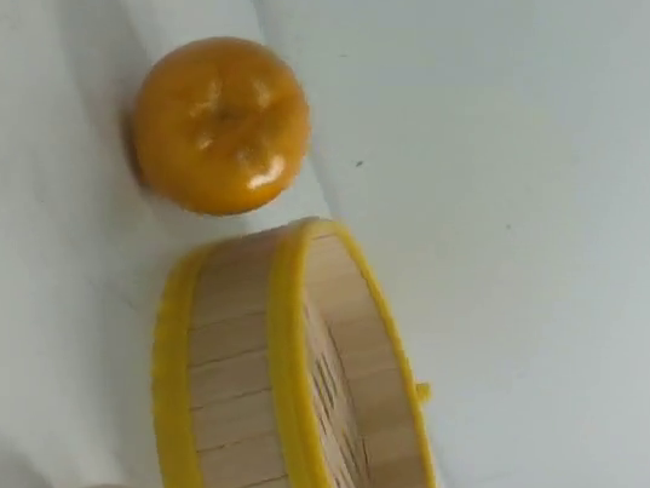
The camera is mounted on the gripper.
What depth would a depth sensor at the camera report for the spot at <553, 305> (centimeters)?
~88.4 centimetres.
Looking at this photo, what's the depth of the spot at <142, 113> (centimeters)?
~50.4 centimetres.
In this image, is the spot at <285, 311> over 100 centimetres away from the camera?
No.
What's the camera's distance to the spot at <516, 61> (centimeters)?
~78.4 centimetres.
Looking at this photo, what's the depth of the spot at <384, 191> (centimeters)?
~84.8 centimetres.
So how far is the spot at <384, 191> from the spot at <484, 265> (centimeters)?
~10.4 centimetres.
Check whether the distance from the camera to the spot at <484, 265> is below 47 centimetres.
No.
